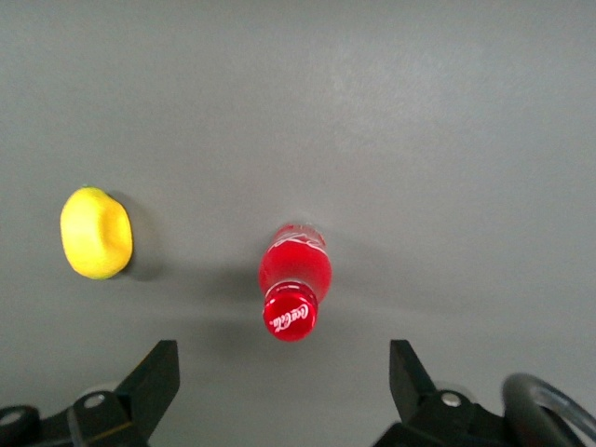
Query: If the robot picked up the lemon and carried it to the bottle, would that object end up farther from the camera or closer to it than where it started? Return JSON.
Result: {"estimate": "closer"}
Query: Answer up or down. In the frame, which way is the lemon from the bottle? Return JSON.
Result: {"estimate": "up"}
Query: which way does the bottle need to move to get to the lemon? left or right? Return JSON.
Result: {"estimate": "left"}
